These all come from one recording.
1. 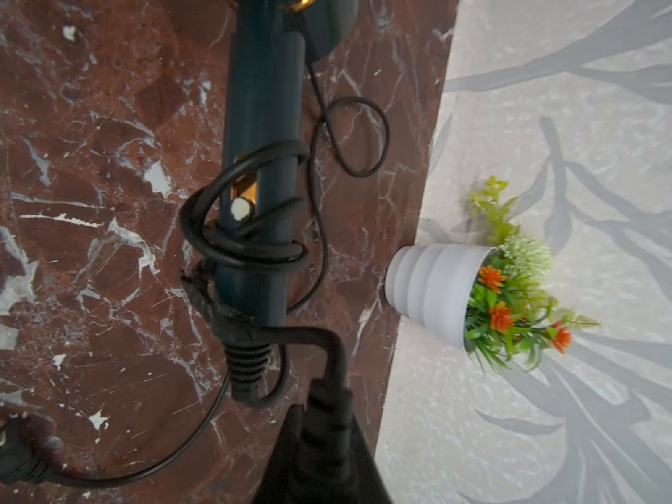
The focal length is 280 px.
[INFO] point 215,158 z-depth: 20.6 cm
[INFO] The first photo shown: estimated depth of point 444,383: 45.9 cm
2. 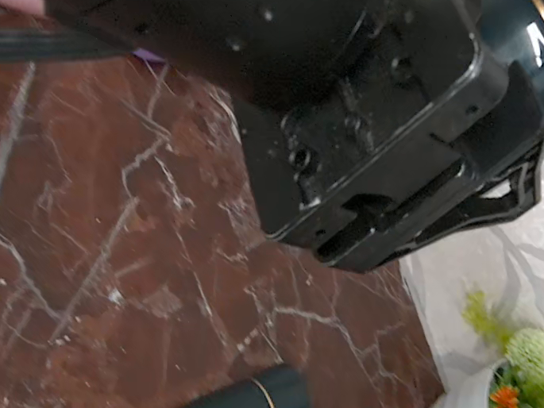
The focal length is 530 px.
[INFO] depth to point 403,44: 11.2 cm
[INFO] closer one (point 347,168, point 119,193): Point 347,168
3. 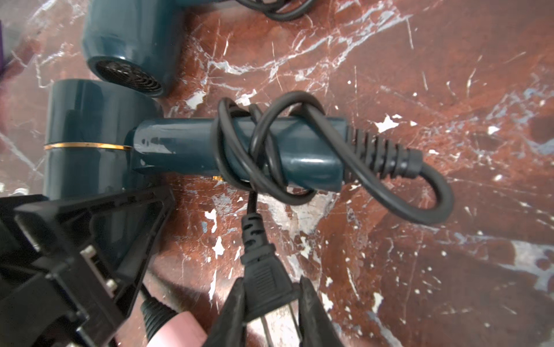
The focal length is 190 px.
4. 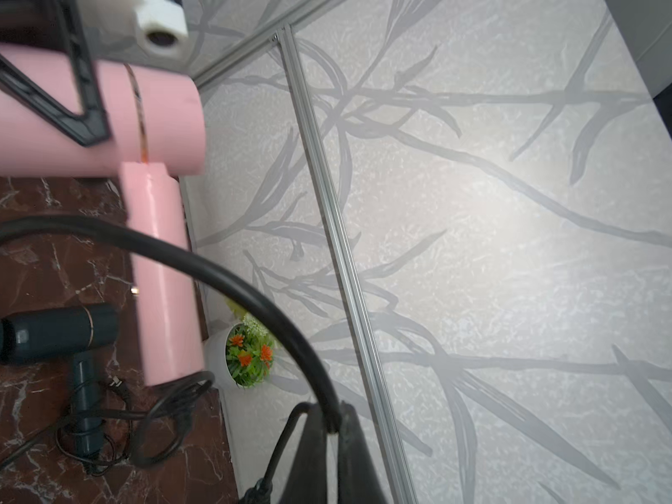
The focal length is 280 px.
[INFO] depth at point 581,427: 47.5 cm
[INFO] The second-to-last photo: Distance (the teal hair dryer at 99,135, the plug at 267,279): 12.9 cm
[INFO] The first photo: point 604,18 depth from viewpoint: 35.0 cm
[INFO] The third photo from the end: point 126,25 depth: 11.0 cm
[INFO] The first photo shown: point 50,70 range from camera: 13.6 cm
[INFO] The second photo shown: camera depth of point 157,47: 11.7 cm
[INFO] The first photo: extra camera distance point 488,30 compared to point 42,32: 29.5 cm
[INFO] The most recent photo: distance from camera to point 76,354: 40.3 cm
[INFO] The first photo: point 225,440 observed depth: 25.9 cm
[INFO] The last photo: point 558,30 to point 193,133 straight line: 66.8 cm
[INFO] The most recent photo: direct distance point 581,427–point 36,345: 81.6 cm
